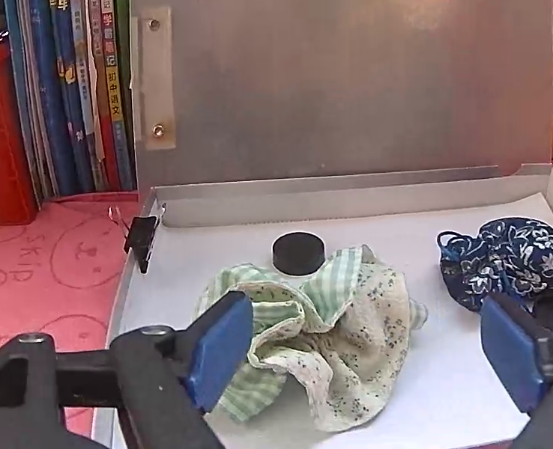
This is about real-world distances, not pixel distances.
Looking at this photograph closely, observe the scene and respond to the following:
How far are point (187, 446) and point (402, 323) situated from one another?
0.213 metres

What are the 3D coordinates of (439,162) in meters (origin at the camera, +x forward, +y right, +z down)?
(0.401, 0.120, -0.045)

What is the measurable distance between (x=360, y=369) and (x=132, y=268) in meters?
0.140

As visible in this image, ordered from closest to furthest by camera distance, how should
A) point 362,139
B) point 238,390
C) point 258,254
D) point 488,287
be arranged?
point 238,390 → point 488,287 → point 258,254 → point 362,139

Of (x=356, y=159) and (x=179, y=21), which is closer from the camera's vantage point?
(x=179, y=21)

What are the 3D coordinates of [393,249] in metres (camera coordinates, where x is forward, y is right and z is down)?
(0.360, 0.075, 0.017)

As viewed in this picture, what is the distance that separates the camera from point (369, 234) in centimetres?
37.7

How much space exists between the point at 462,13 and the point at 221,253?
242 mm

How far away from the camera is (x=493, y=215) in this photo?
1.254ft

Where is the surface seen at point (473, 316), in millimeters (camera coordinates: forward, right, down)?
(303, 111, 54)

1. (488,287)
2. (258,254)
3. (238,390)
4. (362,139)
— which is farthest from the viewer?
(362,139)

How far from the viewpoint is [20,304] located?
0.329 metres

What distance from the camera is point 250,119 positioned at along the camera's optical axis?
0.389m

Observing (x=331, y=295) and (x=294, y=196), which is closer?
(x=331, y=295)

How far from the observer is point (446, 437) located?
239 millimetres

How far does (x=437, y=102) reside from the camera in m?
0.389

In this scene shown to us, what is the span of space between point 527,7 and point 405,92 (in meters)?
0.116

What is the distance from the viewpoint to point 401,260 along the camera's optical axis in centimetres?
35.2

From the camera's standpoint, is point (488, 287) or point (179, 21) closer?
point (488, 287)

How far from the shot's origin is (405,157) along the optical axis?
1.314 feet

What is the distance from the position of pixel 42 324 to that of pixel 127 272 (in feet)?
0.225

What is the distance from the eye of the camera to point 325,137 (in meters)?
0.395

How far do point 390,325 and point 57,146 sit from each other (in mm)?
285
